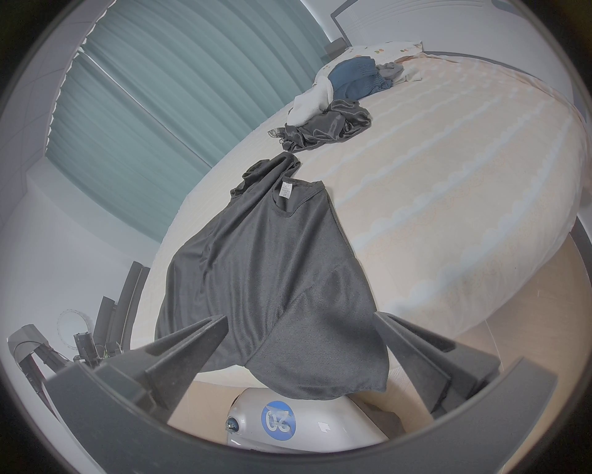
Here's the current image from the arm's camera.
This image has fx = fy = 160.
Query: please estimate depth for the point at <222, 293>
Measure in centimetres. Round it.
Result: 25 centimetres
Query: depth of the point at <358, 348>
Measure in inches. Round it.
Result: 4 inches
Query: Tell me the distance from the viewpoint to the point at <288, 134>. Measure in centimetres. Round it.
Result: 36 centimetres
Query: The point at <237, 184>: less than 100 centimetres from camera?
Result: yes
